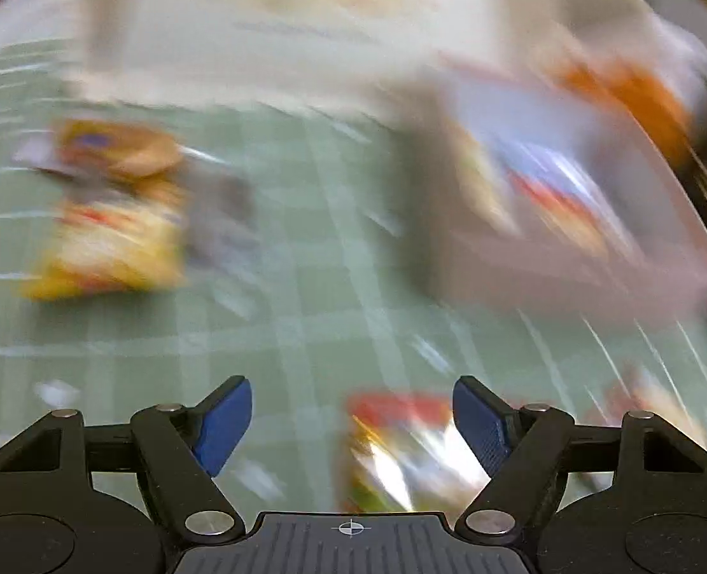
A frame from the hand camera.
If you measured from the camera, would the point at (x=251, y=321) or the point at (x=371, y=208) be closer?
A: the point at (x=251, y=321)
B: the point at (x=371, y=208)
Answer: A: the point at (x=251, y=321)
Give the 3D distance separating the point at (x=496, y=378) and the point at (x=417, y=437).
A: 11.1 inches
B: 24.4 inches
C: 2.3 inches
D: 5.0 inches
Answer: C: 2.3 inches
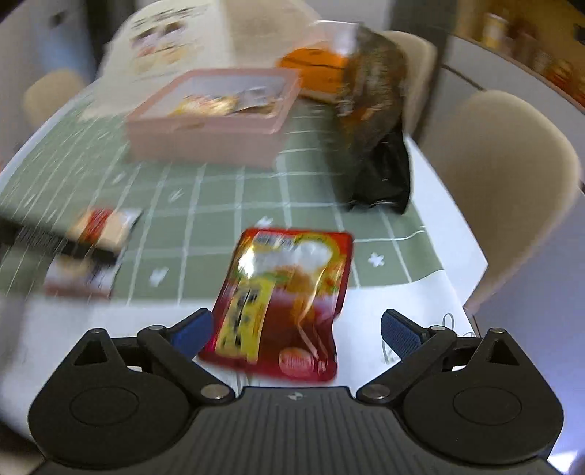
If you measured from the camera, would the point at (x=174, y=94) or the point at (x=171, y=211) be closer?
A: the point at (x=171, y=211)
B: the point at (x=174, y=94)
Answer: A: the point at (x=171, y=211)
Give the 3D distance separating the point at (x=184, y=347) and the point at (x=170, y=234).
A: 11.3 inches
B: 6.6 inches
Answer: B: 6.6 inches
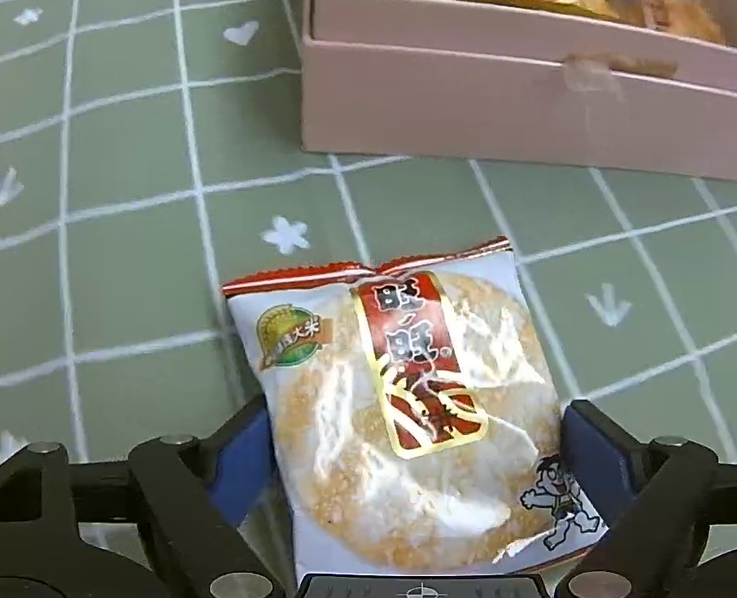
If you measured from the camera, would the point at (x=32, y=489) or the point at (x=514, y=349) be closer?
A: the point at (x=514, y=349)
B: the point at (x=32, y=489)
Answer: B: the point at (x=32, y=489)
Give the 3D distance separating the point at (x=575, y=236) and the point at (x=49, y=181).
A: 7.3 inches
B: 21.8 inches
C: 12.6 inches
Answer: A: 7.3 inches
